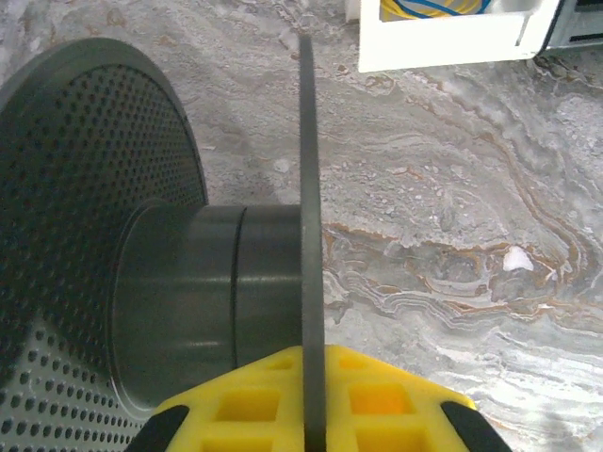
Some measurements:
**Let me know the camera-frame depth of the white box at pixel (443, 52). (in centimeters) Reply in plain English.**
24.0 cm from the camera.

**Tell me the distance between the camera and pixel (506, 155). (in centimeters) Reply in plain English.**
It's about 26.8 cm away.

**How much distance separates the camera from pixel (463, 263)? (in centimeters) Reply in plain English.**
About 26.0 cm from the camera.

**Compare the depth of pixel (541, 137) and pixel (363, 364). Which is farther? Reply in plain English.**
Pixel (541, 137), by depth.

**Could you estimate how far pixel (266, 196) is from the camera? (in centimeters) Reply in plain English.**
26.3 cm from the camera.

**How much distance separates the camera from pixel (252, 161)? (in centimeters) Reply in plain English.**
Close to 26.5 cm.

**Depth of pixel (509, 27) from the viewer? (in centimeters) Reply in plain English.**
Maybe 23.2 cm.

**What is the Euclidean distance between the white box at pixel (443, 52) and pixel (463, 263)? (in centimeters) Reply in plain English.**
Just about 14.3 cm.

